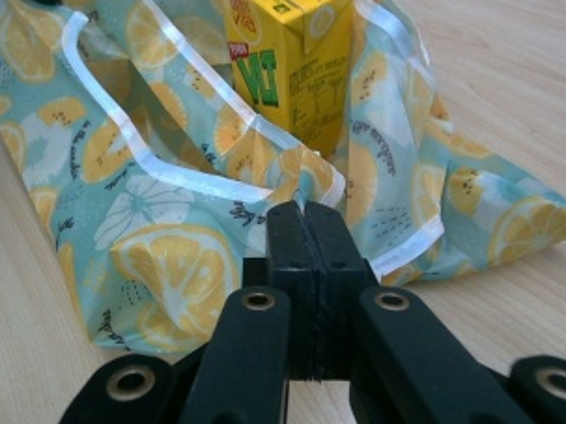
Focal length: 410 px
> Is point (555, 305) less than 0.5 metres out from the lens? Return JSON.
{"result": true}
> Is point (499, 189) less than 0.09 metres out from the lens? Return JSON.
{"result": false}
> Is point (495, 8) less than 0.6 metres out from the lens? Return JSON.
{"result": true}
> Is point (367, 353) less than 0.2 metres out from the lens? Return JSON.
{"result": true}
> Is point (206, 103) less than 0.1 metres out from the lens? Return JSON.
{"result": false}
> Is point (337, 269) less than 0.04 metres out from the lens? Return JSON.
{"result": false}
